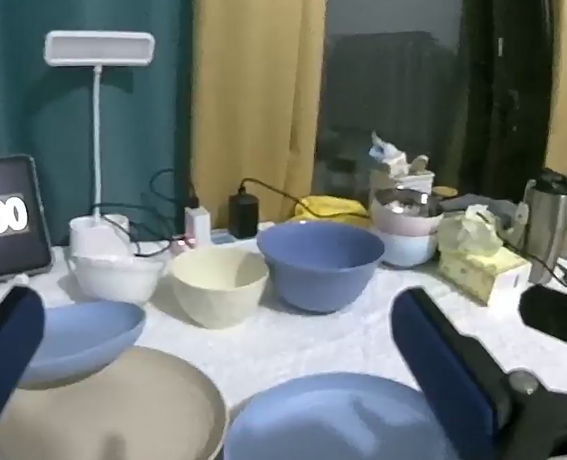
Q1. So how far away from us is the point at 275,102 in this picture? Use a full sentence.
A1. The camera is separated from the point at 275,102 by 0.670 meters.

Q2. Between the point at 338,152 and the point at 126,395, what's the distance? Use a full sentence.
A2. The straight-line distance between the point at 338,152 and the point at 126,395 is 0.885 meters.

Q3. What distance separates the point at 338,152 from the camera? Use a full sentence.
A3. The camera depth at the point at 338,152 is 1.109 meters.

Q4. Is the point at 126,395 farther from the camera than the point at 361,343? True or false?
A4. False.

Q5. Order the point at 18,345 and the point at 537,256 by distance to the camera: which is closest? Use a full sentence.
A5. Checking the point at 18,345 against the point at 537,256, the one with less depth is the point at 18,345.

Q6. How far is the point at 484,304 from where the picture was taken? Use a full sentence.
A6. The camera is separated from the point at 484,304 by 0.547 meters.

